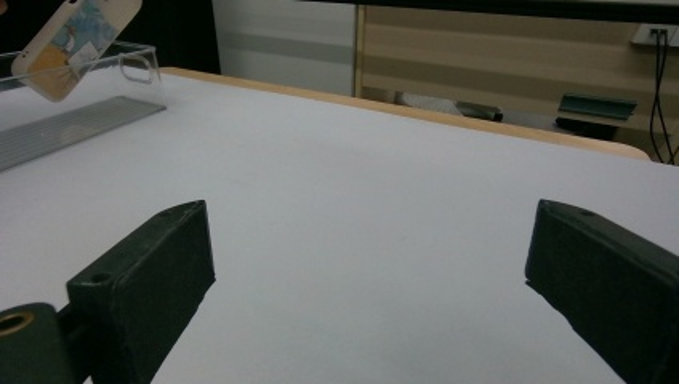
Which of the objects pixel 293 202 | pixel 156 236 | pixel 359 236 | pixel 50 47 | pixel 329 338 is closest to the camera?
pixel 156 236

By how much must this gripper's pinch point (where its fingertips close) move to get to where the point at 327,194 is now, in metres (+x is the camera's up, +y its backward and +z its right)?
(0.007, -0.173, -0.018)

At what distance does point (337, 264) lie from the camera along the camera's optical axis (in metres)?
0.219

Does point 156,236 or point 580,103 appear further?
point 580,103

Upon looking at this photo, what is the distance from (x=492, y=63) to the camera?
4.212 ft

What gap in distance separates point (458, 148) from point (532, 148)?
0.260 ft

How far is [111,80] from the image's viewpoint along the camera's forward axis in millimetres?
381

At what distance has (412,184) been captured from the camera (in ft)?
0.984

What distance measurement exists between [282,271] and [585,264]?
0.544 ft

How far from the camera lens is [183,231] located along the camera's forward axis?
77 millimetres

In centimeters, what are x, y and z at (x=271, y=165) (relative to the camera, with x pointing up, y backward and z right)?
(2.5, -32.5, -6.2)

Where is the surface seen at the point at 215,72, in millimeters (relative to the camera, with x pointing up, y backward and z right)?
(573, -1652, -585)

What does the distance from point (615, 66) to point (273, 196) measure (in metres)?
1.347

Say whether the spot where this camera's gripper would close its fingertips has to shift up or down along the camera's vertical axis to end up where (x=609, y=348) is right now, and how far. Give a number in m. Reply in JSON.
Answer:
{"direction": "down", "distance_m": 0.025}

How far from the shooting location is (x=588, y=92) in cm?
120.2

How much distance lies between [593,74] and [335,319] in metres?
1.393

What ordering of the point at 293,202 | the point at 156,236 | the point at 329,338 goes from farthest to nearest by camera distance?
the point at 293,202 → the point at 329,338 → the point at 156,236

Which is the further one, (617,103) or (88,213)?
(617,103)

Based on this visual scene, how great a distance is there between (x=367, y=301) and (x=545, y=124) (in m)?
1.641

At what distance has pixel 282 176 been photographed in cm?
30.8

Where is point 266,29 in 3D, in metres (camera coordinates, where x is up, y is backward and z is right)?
(0.743, -1.574, -0.325)

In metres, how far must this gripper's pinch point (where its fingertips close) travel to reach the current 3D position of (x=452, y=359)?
0.102

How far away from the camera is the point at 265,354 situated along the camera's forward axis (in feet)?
0.551

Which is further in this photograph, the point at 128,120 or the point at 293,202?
the point at 128,120

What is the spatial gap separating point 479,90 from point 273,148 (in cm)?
123.2

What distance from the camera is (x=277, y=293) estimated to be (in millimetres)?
199

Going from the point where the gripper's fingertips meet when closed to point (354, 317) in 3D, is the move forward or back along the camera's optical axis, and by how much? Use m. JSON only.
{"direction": "forward", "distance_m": 0.074}
